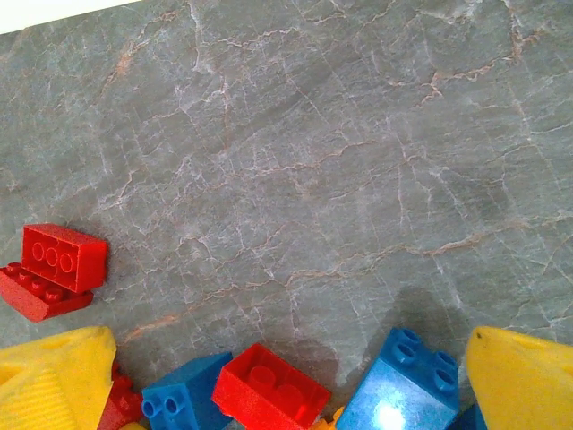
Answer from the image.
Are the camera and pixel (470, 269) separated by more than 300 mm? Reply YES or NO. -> NO
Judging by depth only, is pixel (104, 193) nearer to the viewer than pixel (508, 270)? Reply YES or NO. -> NO
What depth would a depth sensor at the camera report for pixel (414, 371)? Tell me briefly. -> 129 mm from the camera.
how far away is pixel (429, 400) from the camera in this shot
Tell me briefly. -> Depth: 123 mm.
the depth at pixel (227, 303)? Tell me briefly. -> Pixel (227, 303) sits about 199 mm away.
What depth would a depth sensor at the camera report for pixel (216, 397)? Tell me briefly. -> Looks like 167 mm.
